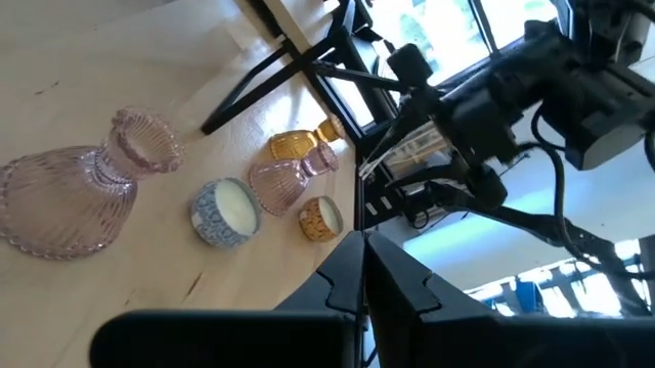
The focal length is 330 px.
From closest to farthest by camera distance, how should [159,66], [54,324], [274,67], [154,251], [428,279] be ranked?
[428,279]
[54,324]
[154,251]
[159,66]
[274,67]

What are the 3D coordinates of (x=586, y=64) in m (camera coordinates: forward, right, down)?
(0.279, 0.219, -0.104)

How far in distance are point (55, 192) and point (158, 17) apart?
0.886ft

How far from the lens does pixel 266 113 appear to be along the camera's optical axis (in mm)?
487

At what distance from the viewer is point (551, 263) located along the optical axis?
2.581 metres

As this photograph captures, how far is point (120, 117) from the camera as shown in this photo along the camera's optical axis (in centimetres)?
16.3

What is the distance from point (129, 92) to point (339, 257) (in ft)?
0.946

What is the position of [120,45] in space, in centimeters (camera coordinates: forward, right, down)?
(30.0, -19.3, -13.0)

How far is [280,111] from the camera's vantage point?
0.533 m

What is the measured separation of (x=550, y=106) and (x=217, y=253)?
1.057ft

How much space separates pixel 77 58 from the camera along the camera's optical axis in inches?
10.10

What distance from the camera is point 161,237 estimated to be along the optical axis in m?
0.253

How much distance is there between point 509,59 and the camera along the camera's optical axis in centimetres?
30.6

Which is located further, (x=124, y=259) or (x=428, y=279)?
(x=124, y=259)

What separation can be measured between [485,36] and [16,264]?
129.99 inches

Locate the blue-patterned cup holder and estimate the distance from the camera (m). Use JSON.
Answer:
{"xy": [226, 211], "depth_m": 0.278}

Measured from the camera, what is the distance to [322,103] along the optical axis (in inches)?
29.17

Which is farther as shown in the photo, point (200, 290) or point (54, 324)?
point (200, 290)
